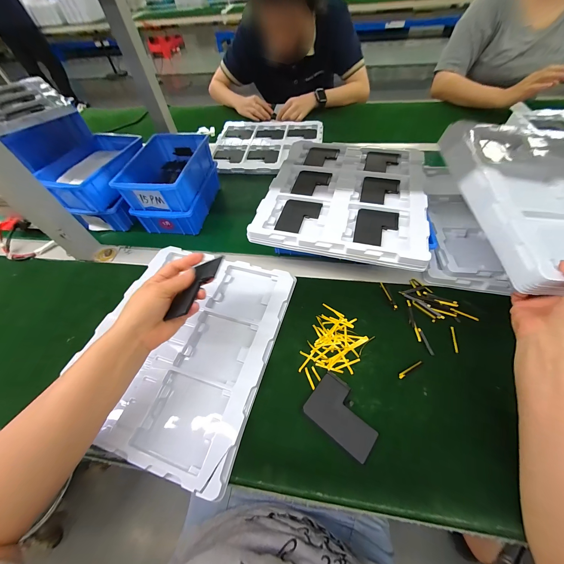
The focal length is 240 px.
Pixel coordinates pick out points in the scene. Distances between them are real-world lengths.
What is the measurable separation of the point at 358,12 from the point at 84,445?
2117mm

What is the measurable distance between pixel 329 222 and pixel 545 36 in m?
1.105

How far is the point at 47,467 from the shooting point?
0.781ft

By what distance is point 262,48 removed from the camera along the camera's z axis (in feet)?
2.650

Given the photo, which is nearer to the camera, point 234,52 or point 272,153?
point 272,153

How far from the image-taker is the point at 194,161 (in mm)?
488

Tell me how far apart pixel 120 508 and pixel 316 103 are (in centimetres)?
152.6

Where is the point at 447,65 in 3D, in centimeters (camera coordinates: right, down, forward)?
(58.4, -76.4, 85.3)

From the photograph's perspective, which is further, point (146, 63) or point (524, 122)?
point (524, 122)

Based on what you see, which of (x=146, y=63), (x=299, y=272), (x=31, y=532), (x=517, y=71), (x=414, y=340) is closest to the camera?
(x=414, y=340)

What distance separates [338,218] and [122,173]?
1.377ft

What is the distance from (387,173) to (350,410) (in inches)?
17.19

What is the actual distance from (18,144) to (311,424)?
2.153ft

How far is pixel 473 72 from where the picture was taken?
85.2 cm

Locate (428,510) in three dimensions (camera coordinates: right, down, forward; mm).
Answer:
(152, 237, 251)

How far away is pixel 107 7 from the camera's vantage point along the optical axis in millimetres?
504

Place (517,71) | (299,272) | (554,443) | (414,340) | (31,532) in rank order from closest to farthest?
(554,443)
(414,340)
(299,272)
(31,532)
(517,71)

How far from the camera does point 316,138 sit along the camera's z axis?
0.713m

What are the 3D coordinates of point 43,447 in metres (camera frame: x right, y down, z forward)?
(-0.233, 0.162, 0.236)

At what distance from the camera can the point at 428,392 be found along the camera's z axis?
0.317m

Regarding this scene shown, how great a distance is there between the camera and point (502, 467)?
258 millimetres

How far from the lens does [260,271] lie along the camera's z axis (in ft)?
1.453

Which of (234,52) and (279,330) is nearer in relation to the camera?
(279,330)
